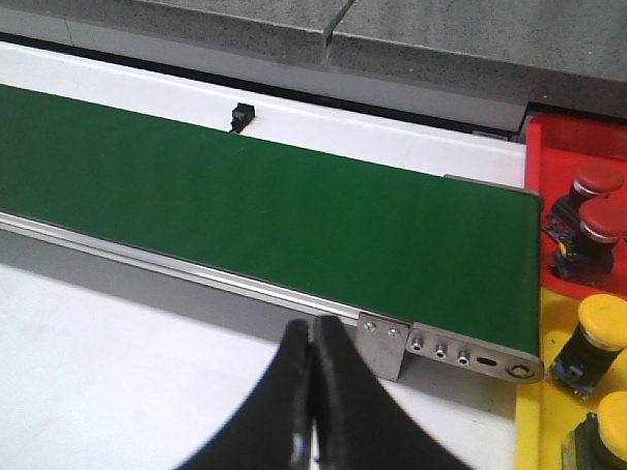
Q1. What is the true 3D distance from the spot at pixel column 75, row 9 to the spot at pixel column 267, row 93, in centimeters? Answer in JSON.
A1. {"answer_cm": 26.0}

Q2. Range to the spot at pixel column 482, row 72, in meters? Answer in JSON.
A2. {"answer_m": 0.518}

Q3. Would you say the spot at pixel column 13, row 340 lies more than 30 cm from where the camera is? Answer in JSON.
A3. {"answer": true}

